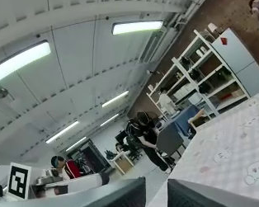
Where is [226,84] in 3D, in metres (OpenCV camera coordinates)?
(2.117, -0.487, 2.262)

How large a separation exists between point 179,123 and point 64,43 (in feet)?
7.460

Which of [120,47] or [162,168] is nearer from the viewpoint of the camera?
[162,168]

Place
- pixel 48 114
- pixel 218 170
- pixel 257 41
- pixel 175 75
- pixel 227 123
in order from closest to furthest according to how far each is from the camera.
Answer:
pixel 218 170 → pixel 227 123 → pixel 257 41 → pixel 48 114 → pixel 175 75

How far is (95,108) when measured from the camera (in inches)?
195.91

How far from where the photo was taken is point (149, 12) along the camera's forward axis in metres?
2.366

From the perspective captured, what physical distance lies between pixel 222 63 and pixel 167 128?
1881mm

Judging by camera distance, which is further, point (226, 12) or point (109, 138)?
point (109, 138)

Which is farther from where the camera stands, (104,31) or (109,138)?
(109,138)

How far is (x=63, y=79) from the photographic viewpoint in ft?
8.703

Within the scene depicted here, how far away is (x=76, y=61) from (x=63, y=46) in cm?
50.6

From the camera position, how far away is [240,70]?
1887mm

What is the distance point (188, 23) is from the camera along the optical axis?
2.851 m

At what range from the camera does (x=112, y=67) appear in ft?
11.417

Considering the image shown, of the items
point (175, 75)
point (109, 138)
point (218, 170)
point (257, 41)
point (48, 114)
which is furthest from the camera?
point (109, 138)

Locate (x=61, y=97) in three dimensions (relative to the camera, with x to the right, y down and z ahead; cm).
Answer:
(-171.5, -16.8, 308.9)

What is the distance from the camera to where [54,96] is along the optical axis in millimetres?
2863

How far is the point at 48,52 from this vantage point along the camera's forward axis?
1.503m

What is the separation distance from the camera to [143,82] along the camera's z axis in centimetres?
526.2

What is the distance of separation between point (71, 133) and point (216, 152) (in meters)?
5.740

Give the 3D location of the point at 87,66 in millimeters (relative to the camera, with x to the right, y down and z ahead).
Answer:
(-947, -838, 2830)

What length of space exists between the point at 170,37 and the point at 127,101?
313.9cm

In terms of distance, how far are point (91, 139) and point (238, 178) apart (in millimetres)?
5781
